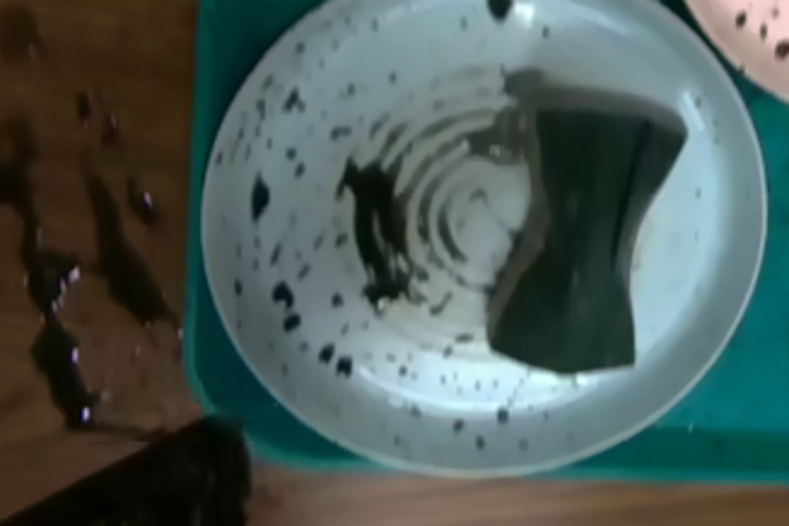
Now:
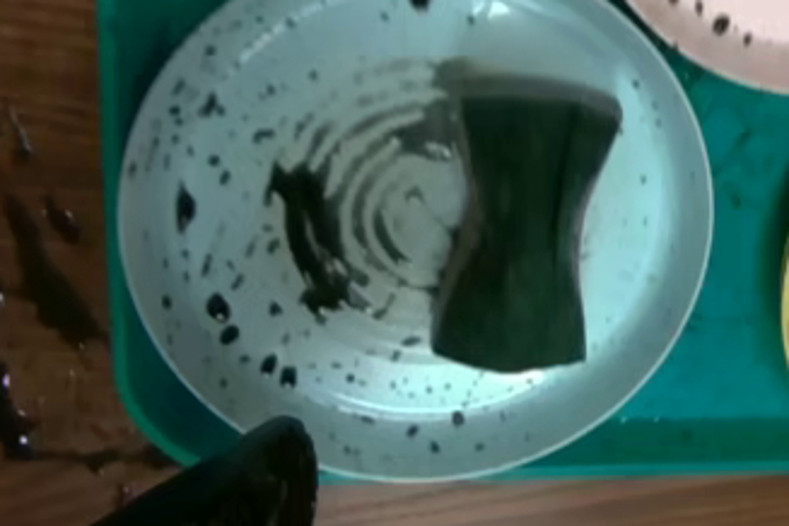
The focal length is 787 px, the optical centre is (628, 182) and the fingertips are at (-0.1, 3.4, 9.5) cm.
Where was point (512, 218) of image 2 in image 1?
[579, 225]
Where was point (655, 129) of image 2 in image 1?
[713, 145]
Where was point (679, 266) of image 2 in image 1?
[727, 280]
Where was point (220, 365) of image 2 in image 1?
[282, 351]
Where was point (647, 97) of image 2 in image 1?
[709, 115]
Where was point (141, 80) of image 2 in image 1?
[234, 74]
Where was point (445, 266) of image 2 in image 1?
[503, 267]
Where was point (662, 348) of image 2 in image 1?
[707, 358]
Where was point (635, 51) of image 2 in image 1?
[702, 70]
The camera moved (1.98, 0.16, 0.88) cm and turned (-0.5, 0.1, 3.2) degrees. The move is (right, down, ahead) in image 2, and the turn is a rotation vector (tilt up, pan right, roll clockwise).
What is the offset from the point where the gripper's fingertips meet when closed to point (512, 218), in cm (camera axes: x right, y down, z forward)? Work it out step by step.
Match in image 1: (579, 225)
Lens distortion: small
Without the rotation = (579, 225) rotated by (0.5, -0.1, -3.2) degrees = (580, 221)
Parallax in x = 580 - 512 = 68 px
Pixels from centre = 580 - 628 = -48 px
Depth = (focal length * move right - pixels from centre * move ahead) / parallax = (787 * 1.98 - (-48) * 0.88) / 68 = (1558.26 - (-42.24)) / 68 = 1600.5 / 68 = 23.5 cm
Right of the camera = (x - centre x) * depth / focal length = (512 - 628) * 23.5 / 787 = -3.5 cm
Down from the camera = (y - centre y) * depth / focal length = (218 - 182) * 23.5 / 787 = 1.1 cm
Offset = (right, down, depth) - fingertips = (-3.5, 1.1, 23.5) - (-0.1, 3.4, 9.5) = (-3.4, -2.3, 14.0) cm
Would the fingertips close on that exact spot? no
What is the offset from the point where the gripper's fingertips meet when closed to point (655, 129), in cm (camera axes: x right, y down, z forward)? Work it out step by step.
Match in image 1: (713, 145)
Lens distortion: small
Without the rotation = (713, 145) rotated by (0.5, -0.1, -3.2) degrees = (709, 133)
Parallax in x = 709 - 655 = 54 px
Pixels from centre = 709 - 628 = 81 px
Depth = (focal length * move right - pixels from centre * move ahead) / parallax = (787 * 1.98 - 81 * 0.88) / 54 = (1558.26 - 71.28) / 54 = 1486.98 / 54 = 27.5 cm
Right of the camera = (x - centre x) * depth / focal length = (655 - 628) * 27.5 / 787 = 0.9 cm
Down from the camera = (y - centre y) * depth / focal length = (129 - 182) * 27.5 / 787 = -1.9 cm
Offset = (right, down, depth) - fingertips = (0.9, -1.9, 27.5) - (-0.1, 3.4, 9.5) = (1.0, -5.3, 18.0) cm
Would the fingertips close on that exact spot? no
